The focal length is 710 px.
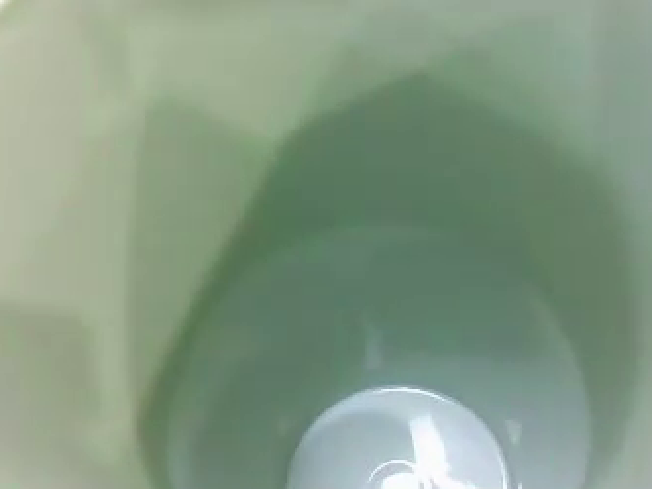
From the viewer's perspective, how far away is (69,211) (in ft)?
0.357

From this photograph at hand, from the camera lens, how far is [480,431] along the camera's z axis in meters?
0.154

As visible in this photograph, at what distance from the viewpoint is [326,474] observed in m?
0.155

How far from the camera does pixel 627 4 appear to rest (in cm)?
8.7
